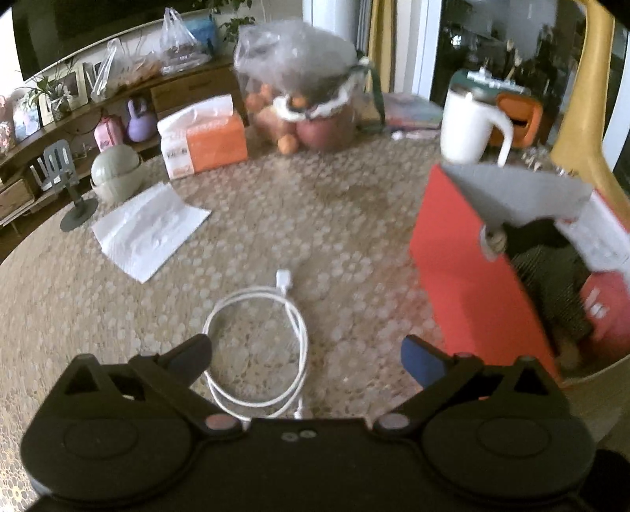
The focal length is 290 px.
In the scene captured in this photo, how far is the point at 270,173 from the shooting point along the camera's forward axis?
41.1cm

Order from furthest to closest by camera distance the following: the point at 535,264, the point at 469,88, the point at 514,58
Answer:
the point at 514,58, the point at 469,88, the point at 535,264

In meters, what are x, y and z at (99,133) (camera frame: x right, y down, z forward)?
(-1.066, -0.687, 1.086)

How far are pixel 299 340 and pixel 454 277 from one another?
0.446 ft

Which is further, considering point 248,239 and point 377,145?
point 377,145

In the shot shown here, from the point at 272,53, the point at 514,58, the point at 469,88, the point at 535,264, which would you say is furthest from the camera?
the point at 514,58

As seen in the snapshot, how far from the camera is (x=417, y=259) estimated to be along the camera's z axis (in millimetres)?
284

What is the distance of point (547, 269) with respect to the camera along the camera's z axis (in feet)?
0.649

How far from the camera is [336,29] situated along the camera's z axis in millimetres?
1187

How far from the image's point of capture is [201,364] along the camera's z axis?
11.6 centimetres

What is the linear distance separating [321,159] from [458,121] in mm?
236

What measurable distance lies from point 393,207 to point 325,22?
4.892 feet

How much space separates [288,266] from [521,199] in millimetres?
269

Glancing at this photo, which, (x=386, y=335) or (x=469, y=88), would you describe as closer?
(x=386, y=335)

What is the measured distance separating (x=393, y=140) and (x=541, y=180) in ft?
1.004

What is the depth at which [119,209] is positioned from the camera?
33.8 centimetres

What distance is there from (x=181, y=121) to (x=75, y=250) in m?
0.250

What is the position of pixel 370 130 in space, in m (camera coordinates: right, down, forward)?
(0.115, -0.258, 0.500)

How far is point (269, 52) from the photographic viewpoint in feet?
0.957

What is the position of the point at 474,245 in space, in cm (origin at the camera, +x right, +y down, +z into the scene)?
(11.7, -1.6, 18.5)

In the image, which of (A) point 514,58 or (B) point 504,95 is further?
(A) point 514,58

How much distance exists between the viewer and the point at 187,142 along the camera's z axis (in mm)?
373

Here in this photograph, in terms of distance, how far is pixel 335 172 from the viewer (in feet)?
1.343
